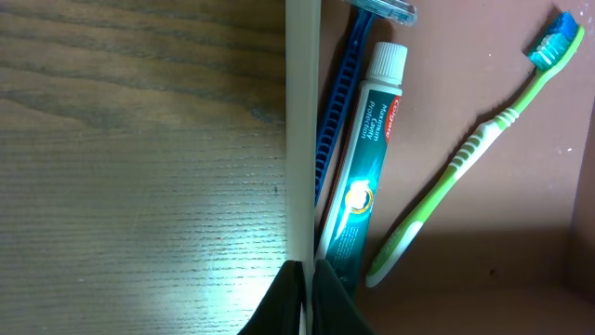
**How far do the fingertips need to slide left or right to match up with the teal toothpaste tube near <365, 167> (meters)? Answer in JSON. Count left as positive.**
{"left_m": -0.033}

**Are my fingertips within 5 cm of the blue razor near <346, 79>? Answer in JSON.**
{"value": false}

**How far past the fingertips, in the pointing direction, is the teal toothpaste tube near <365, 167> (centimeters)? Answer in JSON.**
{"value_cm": 6.3}

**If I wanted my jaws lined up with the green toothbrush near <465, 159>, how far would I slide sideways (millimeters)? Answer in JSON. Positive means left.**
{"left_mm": -94}

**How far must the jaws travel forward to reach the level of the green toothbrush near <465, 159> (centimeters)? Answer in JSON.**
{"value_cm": 8.5}

